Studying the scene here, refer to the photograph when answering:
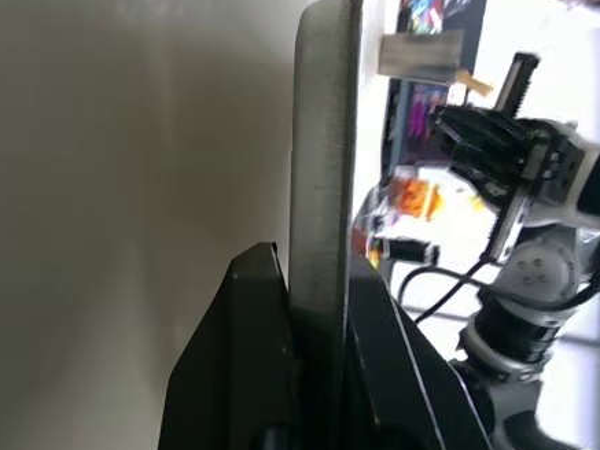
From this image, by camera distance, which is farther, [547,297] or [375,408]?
[547,297]

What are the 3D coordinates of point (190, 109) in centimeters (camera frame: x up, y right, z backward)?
(2.6, -2.5, -11.9)

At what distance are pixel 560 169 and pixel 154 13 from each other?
1.000 ft

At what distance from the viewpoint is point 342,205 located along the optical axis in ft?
0.21

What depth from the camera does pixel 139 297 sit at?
109 mm

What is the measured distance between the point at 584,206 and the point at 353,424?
1.047 feet

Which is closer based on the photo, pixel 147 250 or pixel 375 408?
pixel 375 408

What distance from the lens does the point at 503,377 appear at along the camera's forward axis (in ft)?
1.47

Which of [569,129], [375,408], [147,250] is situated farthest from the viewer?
[569,129]

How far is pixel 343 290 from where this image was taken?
0.213 ft

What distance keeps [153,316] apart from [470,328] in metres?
0.40

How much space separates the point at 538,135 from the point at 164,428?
1.113 ft

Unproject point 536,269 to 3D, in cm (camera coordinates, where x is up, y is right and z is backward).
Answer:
(-3.2, 16.8, -40.2)

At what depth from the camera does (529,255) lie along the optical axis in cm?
40.6

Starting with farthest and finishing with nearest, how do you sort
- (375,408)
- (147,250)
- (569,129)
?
(569,129), (147,250), (375,408)

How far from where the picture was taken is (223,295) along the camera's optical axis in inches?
2.92

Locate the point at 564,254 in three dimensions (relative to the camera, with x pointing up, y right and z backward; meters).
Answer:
(-0.020, 0.181, -0.387)

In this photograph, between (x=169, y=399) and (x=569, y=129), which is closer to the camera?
(x=169, y=399)

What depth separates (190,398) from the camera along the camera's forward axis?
62 millimetres

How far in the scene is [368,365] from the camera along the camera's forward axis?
6.2 centimetres

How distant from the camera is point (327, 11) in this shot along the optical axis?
69 millimetres

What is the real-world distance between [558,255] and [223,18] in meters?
0.34

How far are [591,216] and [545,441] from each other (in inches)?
7.93
